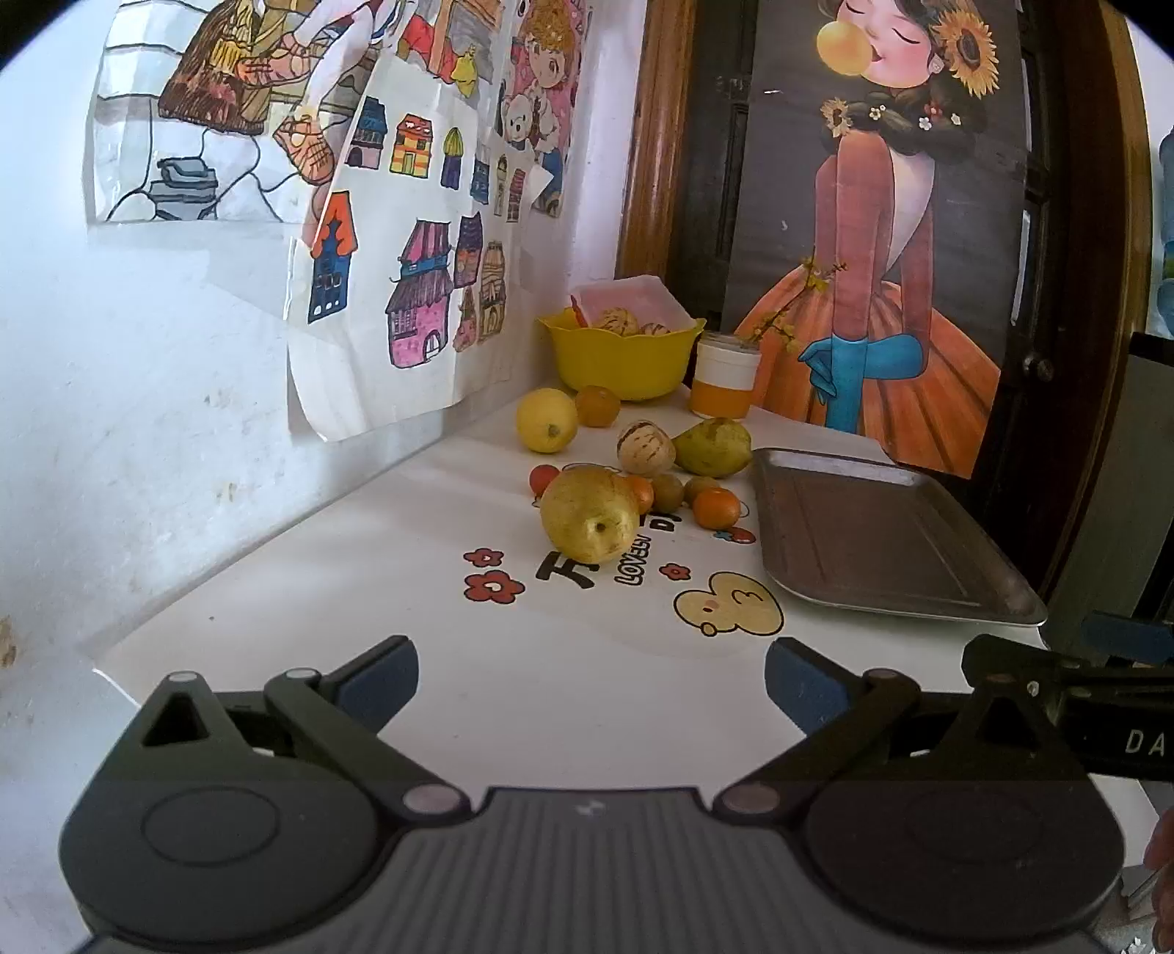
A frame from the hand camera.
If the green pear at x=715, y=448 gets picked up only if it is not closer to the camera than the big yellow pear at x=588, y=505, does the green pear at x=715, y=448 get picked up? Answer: yes
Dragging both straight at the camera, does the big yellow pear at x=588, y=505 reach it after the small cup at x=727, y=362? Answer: no
